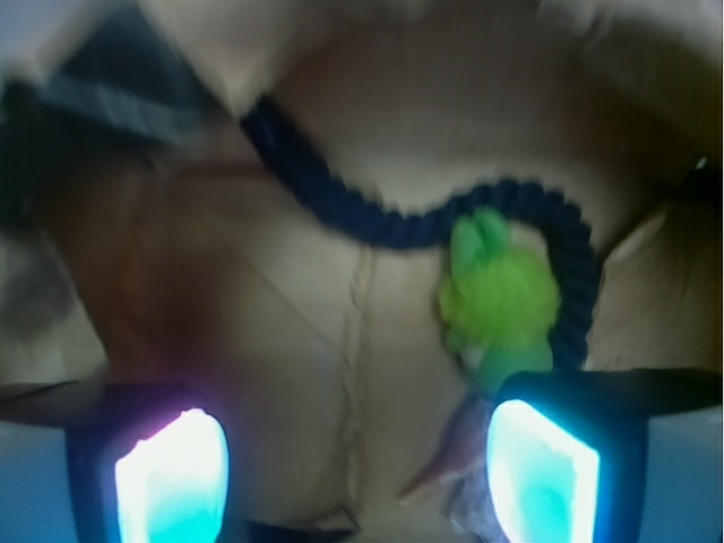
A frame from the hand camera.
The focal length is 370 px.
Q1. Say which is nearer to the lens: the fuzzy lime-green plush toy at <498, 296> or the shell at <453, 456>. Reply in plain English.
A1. That's the fuzzy lime-green plush toy.

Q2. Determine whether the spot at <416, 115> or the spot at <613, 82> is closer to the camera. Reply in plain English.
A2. The spot at <613, 82> is closer to the camera.

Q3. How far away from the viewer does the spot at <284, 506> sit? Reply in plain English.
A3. Maybe 164 mm.

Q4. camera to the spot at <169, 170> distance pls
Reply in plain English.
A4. It's 162 mm away.

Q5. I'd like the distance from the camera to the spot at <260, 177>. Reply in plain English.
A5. The spot at <260, 177> sits about 167 mm away.

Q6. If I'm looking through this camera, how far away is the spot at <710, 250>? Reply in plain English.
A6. The camera is 159 mm from the spot at <710, 250>.

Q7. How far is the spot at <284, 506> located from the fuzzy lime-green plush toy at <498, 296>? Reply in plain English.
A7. Just about 130 mm.

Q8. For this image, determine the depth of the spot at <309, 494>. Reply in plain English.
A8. Close to 165 mm.

